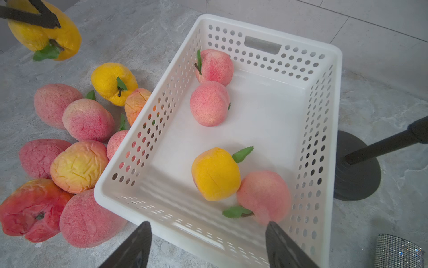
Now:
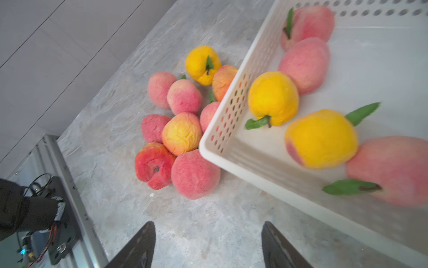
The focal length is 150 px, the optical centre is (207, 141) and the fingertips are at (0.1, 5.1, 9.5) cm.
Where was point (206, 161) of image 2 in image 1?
[103, 207]
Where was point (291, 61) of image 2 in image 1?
[197, 98]
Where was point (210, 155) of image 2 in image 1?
[106, 201]
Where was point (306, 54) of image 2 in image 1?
[208, 96]
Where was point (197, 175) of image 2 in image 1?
[94, 222]
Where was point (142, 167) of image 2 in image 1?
[11, 219]
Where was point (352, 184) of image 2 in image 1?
[238, 210]
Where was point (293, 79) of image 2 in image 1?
[200, 115]
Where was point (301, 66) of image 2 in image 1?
[205, 105]
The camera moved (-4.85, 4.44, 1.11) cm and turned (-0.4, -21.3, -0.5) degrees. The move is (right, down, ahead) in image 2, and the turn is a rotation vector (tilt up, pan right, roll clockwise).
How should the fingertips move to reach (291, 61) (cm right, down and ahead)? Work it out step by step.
Same point in image 1: (197, 98)
Lens distortion: small
With the camera's turn undone = (197, 98) rotated by (0.4, 21.3, 0.5) degrees = (255, 95)
Parallax in x = 255 − 291 = -36 px
Pixels from centre = 255 − 207 = 48 px
Depth = (focal length × move right − pixels from centre × move ahead) / parallax = (150 × (-4.85) − 48 × 1.11) / (-36) = (-727.5 − 53.28) / (-36) = -780.78 / (-36) = 21.7 cm
Right of the camera ≈ 12.1 cm
Down from the camera ≈ -10.8 cm
From the fingertips = (right, down, depth) − fingertips = (12.1, -10.8, 21.7) − (0.1, 5.1, 9.5) = (12.0, -15.9, 12.2) cm
Would the fingertips close on that exact spot? no
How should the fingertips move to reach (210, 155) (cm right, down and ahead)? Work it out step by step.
Same point in image 1: (106, 201)
Lens distortion: small
With the camera's turn undone = (106, 201) rotated by (0.4, 21.3, 0.5) degrees = (173, 190)
Parallax in x = 173 − 210 = -37 px
Pixels from centre = 173 − 207 = -34 px
Depth = (focal length × move right − pixels from centre × move ahead) / parallax = (150 × (-4.85) − (-34) × 1.11) / (-37) = (-727.5 − (-37.74)) / (-37) = -689.76 / (-37) = 18.6 cm
Right of the camera = (x − centre x) × depth / focal length = (210 − 207) × 18.6 / 150 = 0.4 cm
Down from the camera = (y − centre y) × depth / focal length = (155 − 141) × 18.6 / 150 = 1.7 cm
From the fingertips = (right, down, depth) − fingertips = (0.4, 1.7, 18.6) − (0.1, 5.1, 9.5) = (0.3, -3.4, 9.1) cm
Would the fingertips close on that exact spot? no
